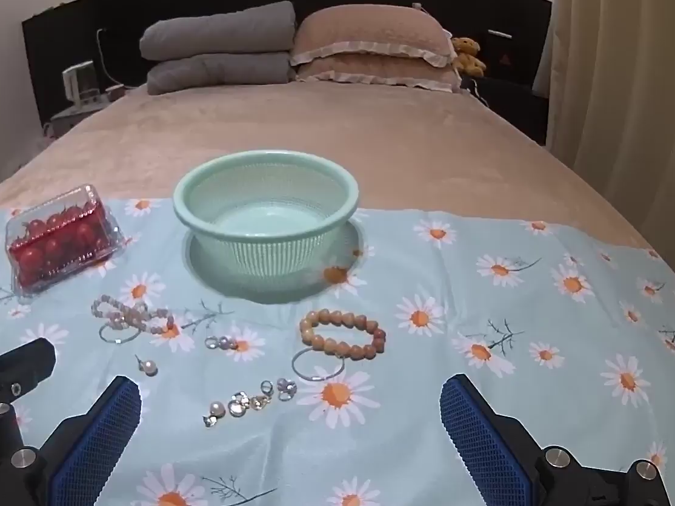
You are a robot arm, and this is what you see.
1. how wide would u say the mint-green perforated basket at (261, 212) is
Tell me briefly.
The mint-green perforated basket at (261, 212) is roughly 7.1 in across.
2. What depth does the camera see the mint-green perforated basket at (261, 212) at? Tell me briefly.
The camera is separated from the mint-green perforated basket at (261, 212) by 20.0 in.
